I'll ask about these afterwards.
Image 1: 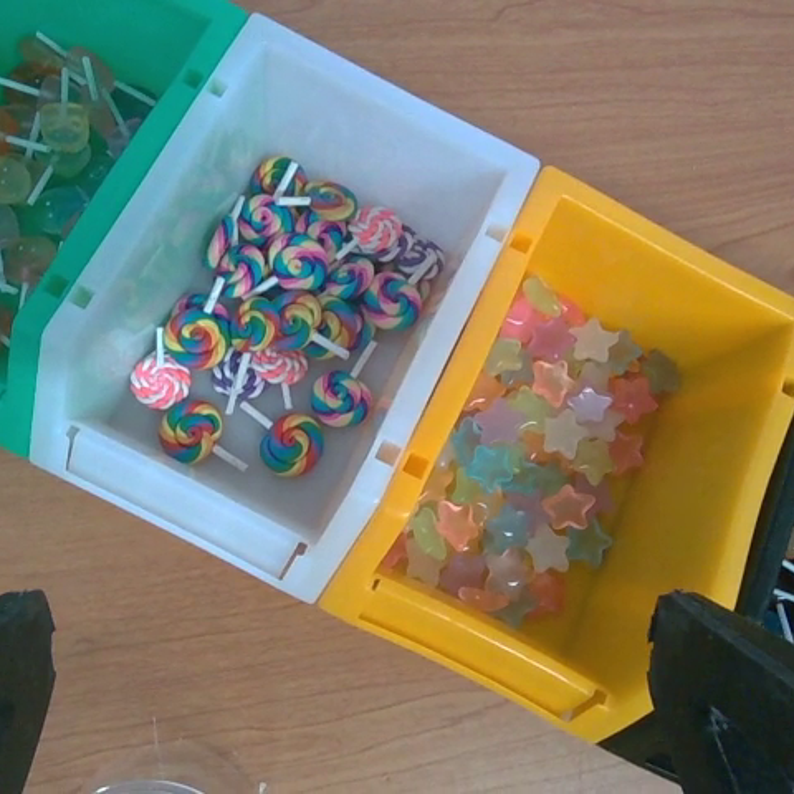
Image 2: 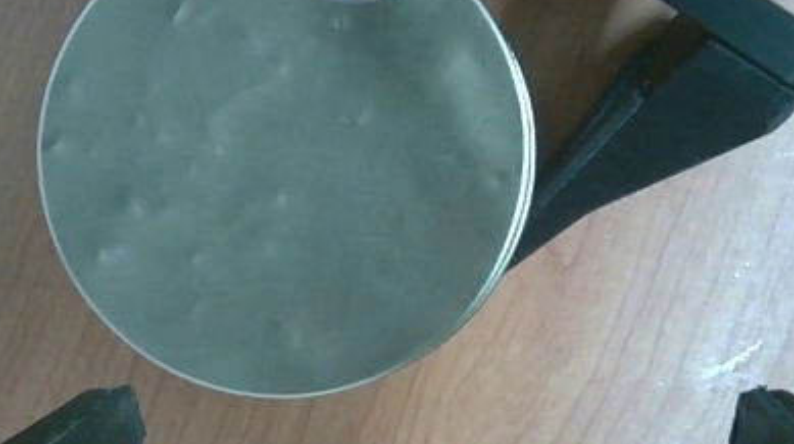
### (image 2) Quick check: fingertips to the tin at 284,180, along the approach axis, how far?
Approx. 4.5 centimeters.

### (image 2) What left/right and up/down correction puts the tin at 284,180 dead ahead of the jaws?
2.5 centimeters left / 1.2 centimeters up.

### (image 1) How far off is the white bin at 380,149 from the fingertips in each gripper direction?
1.1 centimeters right / 5.4 centimeters up / 20.4 centimeters forward.

